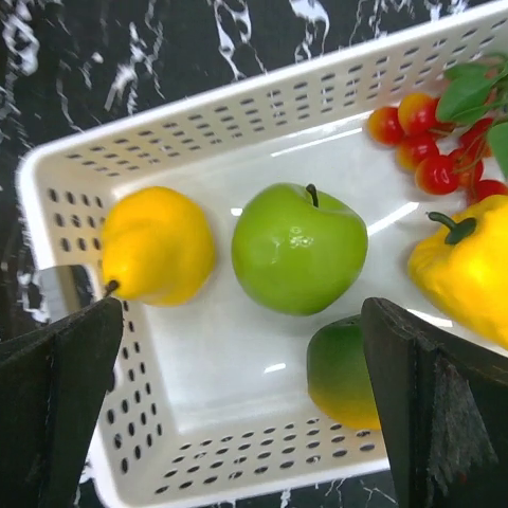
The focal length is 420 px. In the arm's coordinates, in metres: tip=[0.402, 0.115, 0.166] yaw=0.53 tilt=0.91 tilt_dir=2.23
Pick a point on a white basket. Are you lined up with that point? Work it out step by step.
White basket: pixel (274, 101)
Where the gripper would land if lowered straight down: (269, 291)
Error right in the picture ≈ 0.003 m
Error up in the picture ≈ 0.105 m
Picture right, in the arm's axes = (cos(yaw), sin(yaw)) = (cos(0.53), sin(0.53)) = (0.863, 0.506)
Picture up, in the arm's axes = (-sin(yaw), cos(yaw)) = (-0.506, 0.863)
Move = error right · picture right + error up · picture up = 0.003 · (0.863, 0.506) + 0.105 · (-0.506, 0.863) = (-0.051, 0.092) m
New position = tip + move = (0.402, 0.115) + (-0.051, 0.092) = (0.351, 0.207) m
Distance to move = √((-0.051)² + 0.092²) = 0.105 m
Lined up (within 0.02 m)? 0.105 ≥ 0.02, so no
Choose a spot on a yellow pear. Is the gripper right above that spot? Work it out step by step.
Yellow pear: pixel (156, 245)
Where the gripper would land if lowered straight down: (269, 291)
Error right in the picture ≈ -0.061 m
Error up in the picture ≈ 0.025 m
Picture right, in the arm's axes = (cos(yaw), sin(yaw)) = (cos(0.53), sin(0.53)) = (0.863, 0.506)
Picture up, in the arm's axes = (-sin(yaw), cos(yaw)) = (-0.506, 0.863)
Move = error right · picture right + error up · picture up = -0.061 · (0.863, 0.506) + 0.025 · (-0.506, 0.863) = (-0.065, -0.009) m
New position = tip + move = (0.402, 0.115) + (-0.065, -0.009) = (0.337, 0.106) m
Distance to move = √((-0.065)² + (-0.009)²) = 0.066 m
Lined up (within 0.02 m)? 0.066 ≥ 0.02, so no
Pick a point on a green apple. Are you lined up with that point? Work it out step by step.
Green apple: pixel (297, 248)
Where the gripper would land if lowered straight down: (269, 291)
Error right in the picture ≈ 0.016 m
Error up in the picture ≈ 0.023 m
Picture right, in the arm's axes = (cos(yaw), sin(yaw)) = (cos(0.53), sin(0.53)) = (0.863, 0.506)
Picture up, in the arm's axes = (-sin(yaw), cos(yaw)) = (-0.506, 0.863)
Move = error right · picture right + error up · picture up = 0.016 · (0.863, 0.506) + 0.023 · (-0.506, 0.863) = (0.002, 0.028) m
New position = tip + move = (0.402, 0.115) + (0.002, 0.028) = (0.404, 0.143) m
Distance to move = √(0.002² + 0.028²) = 0.028 m
Lined up (within 0.02 m)? 0.028 ≥ 0.02, so no
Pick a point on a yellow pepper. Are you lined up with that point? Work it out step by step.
Yellow pepper: pixel (496, 273)
Where the gripper would land if lowered straight down: (269, 291)
Error right in the picture ≈ 0.117 m
Error up in the picture ≈ 0.010 m
Picture right, in the arm's axes = (cos(yaw), sin(yaw)) = (cos(0.53), sin(0.53)) = (0.863, 0.506)
Picture up, in the arm's axes = (-sin(yaw), cos(yaw)) = (-0.506, 0.863)
Move = error right · picture right + error up · picture up = 0.117 · (0.863, 0.506) + 0.010 · (-0.506, 0.863) = (0.096, 0.068) m
New position = tip + move = (0.402, 0.115) + (0.096, 0.068) = (0.498, 0.183) m
Distance to move = √(0.096² + 0.068²) = 0.118 m
Lined up (within 0.02 m)? 0.118 ≥ 0.02, so no
